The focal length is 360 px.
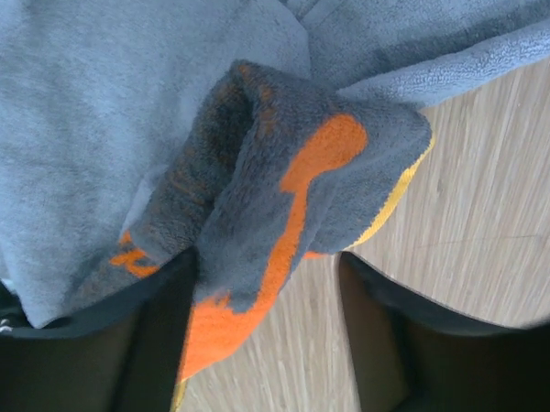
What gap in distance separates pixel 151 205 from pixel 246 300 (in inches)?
2.43

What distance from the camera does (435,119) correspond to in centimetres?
20.9

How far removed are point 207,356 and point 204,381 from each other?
143 mm

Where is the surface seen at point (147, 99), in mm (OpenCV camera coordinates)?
(-62, -52, 174)

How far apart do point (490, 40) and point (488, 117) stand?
2.99 inches

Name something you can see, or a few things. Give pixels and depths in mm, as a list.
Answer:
- grey towel (94, 98): 169 mm

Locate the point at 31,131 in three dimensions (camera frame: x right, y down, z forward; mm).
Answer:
(-110, -34, 161)

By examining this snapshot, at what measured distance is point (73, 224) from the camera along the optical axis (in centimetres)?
19.6

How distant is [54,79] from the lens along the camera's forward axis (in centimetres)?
15.5

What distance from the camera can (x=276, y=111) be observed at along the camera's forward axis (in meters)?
0.10

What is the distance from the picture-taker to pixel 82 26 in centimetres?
14.9

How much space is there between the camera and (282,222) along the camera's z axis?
145 millimetres

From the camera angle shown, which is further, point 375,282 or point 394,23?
point 394,23

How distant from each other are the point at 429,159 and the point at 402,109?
0.08 m

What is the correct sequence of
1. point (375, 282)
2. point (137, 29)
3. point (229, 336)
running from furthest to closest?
point (229, 336) → point (137, 29) → point (375, 282)

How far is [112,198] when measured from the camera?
0.655 ft

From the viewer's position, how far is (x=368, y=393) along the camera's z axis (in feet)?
0.35

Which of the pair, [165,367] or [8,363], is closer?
[8,363]
